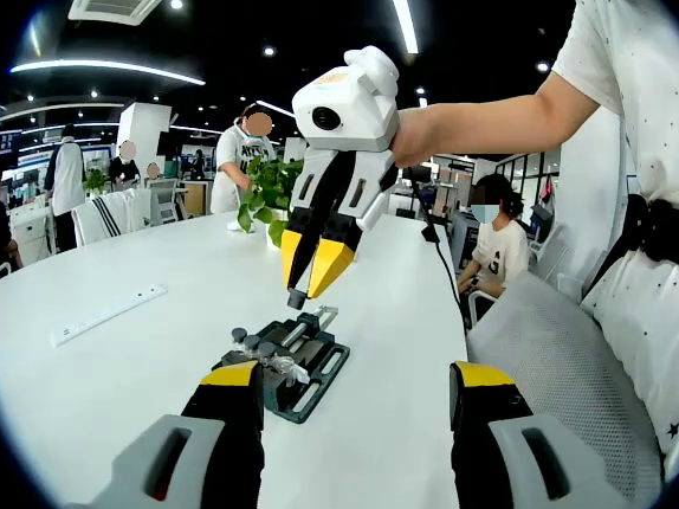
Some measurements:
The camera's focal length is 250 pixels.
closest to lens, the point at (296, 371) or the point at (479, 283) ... The point at (296, 371)
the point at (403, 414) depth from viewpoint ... 0.241 m
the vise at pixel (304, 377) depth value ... 0.248 m
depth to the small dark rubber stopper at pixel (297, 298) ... 0.190 m
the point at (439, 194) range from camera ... 4.263 m
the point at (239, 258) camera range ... 0.665 m
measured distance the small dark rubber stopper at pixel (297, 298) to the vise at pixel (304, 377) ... 0.115 m
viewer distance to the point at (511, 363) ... 0.265 m
